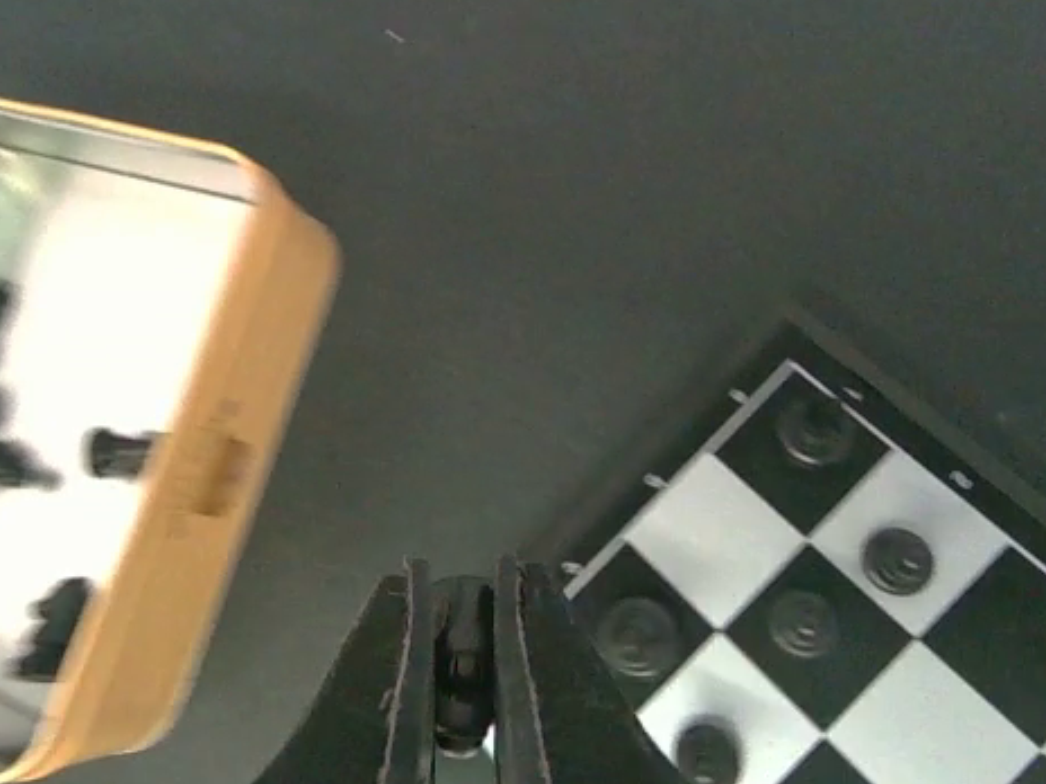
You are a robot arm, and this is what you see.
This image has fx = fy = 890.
the black pawn at x=898, y=557 depth from viewpoint:
8.1 inches
the dark disc at x=801, y=618 range from camera:
8.2 inches
object width the dark disc at x=801, y=618:
0.6 inches
the black pawn at x=898, y=557 width across:
0.6 inches
